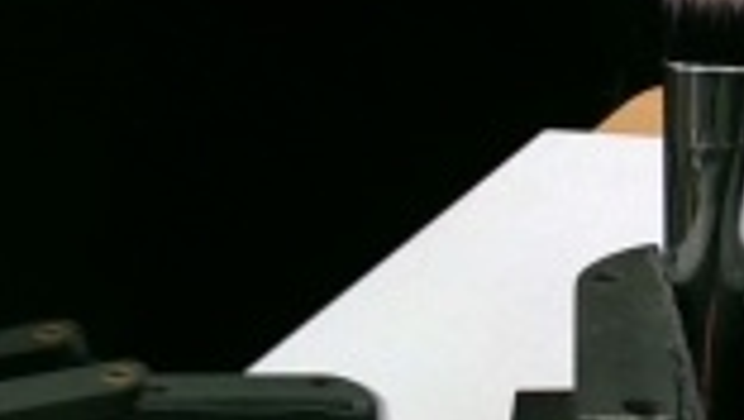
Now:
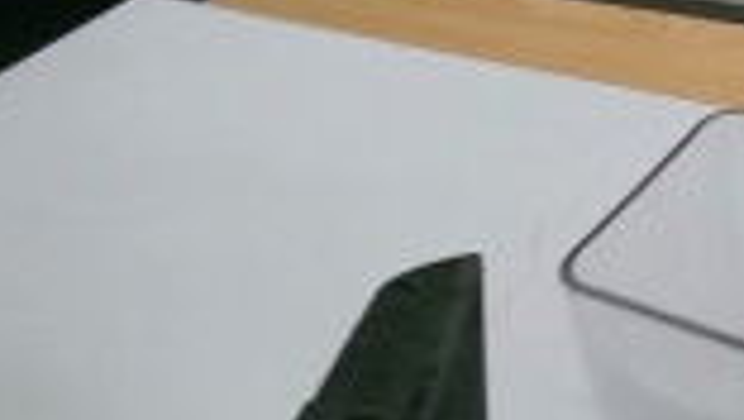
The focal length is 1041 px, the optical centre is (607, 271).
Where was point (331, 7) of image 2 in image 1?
hidden
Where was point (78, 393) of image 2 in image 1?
out of view
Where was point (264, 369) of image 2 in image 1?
out of view
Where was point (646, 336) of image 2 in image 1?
out of view
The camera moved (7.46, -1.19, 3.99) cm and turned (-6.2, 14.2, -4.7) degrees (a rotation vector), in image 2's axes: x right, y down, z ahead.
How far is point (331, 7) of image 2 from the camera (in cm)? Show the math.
In image 1: hidden, so can't triangulate
Depth ≈ 58.2 cm
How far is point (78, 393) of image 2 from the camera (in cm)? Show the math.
In image 1: out of view, so can't triangulate
Depth ≈ 33.6 cm
